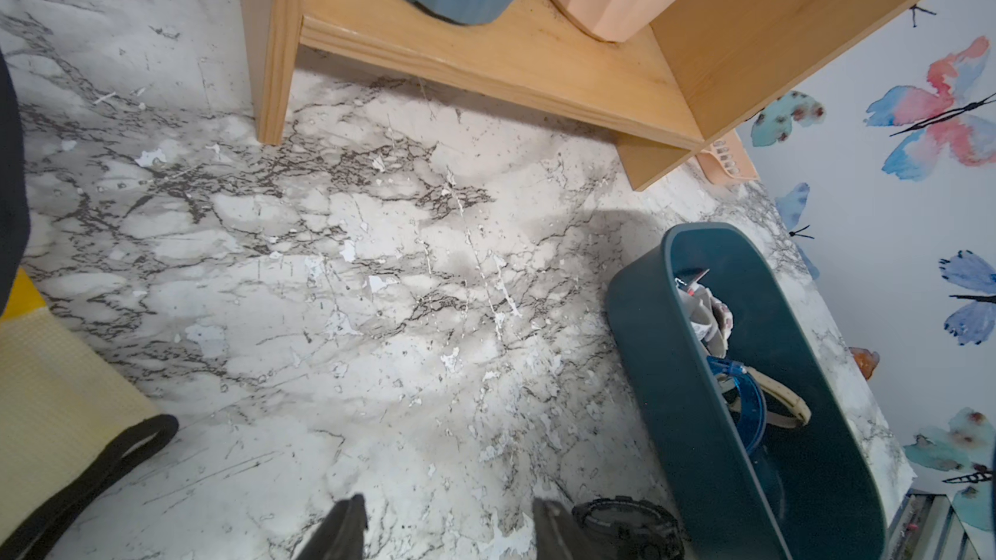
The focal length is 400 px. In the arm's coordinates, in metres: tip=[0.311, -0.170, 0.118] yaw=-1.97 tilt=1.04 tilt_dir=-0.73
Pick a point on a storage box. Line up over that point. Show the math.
Storage box: pixel (664, 325)
Where the gripper would land: (333, 518)
Gap right in the picture ≈ 0.190 m
Gap up in the picture ≈ 0.104 m
Picture right, in the arm's axes = (cos(yaw), sin(yaw)) = (cos(-1.97), sin(-1.97)) = (-0.389, -0.921)
Picture up, in the arm's axes = (-sin(yaw), cos(yaw)) = (0.921, -0.389)
Move = gap right × picture right + gap up × picture up = 0.190 × (-0.389, -0.921) + 0.104 × (0.921, -0.389) = (0.022, -0.215) m
Target = tip + move = (0.311, -0.170) + (0.022, -0.215) = (0.333, -0.385) m
Length of the move = √(0.022² + (-0.215)²) = 0.216 m
Lined up before the move (within 0.02 m)? 0.216 ≥ 0.02, so no
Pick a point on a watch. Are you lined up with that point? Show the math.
Watch: pixel (631, 529)
Where the gripper would land: (333, 518)
Gap right in the picture ≈ 0.141 m
Gap up in the picture ≈ -0.006 m
Picture right, in the arm's axes = (cos(yaw), sin(yaw)) = (cos(-1.97), sin(-1.97)) = (-0.389, -0.921)
Picture up, in the arm's axes = (-sin(yaw), cos(yaw)) = (0.921, -0.389)
Move = gap right × picture right + gap up × picture up = 0.141 × (-0.389, -0.921) + (-0.006) × (0.921, -0.389) = (-0.060, -0.128) m
Target = tip + move = (0.311, -0.170) + (-0.060, -0.128) = (0.251, -0.298) m
Length of the move = √((-0.060)² + (-0.128)²) = 0.141 m
Lined up (within 0.02 m)? 0.141 ≥ 0.02, so no
